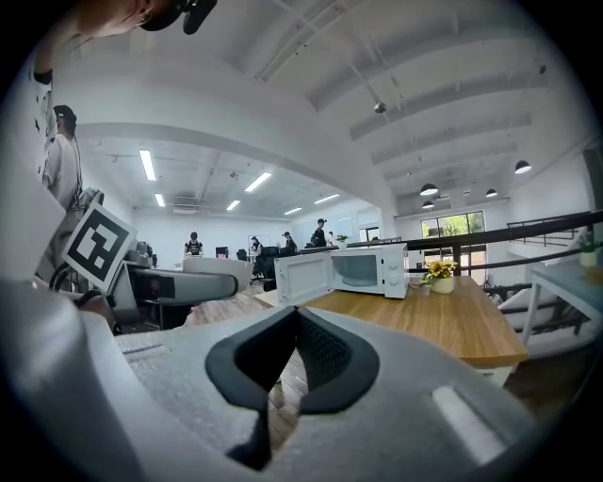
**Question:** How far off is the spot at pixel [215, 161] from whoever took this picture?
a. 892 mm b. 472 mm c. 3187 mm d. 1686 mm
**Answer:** c

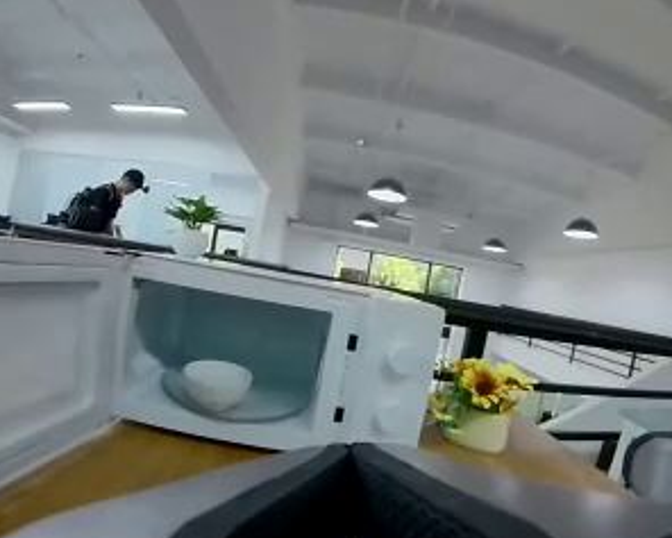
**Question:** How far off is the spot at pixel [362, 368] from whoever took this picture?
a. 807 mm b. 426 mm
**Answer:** b

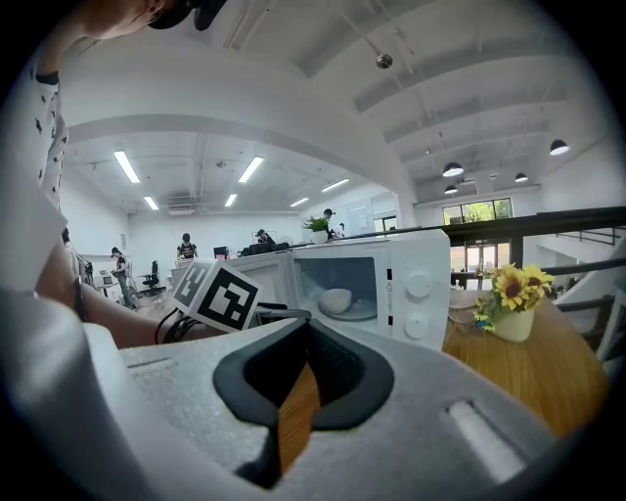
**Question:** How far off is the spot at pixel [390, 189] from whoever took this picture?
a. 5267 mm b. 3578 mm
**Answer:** b

